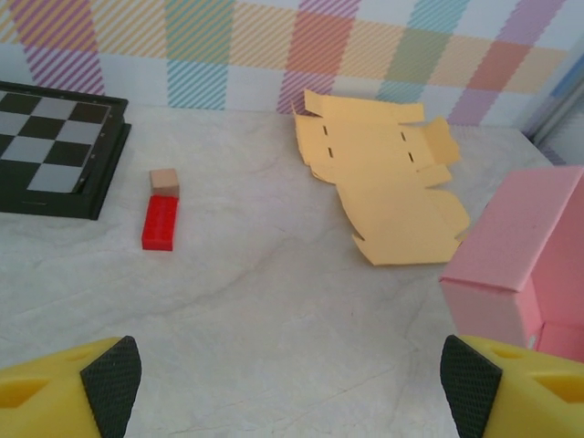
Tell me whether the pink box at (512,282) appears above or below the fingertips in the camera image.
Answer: The pink box at (512,282) appears above the fingertips in the camera image.
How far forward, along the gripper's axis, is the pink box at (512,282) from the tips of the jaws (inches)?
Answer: About 2.9 inches, forward only.
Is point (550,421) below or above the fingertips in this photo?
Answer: In the photo, point (550,421) is below the fingertips.
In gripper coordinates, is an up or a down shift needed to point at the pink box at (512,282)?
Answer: Move down.
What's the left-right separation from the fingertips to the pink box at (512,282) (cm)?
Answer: Roughly 10.8 centimeters right.
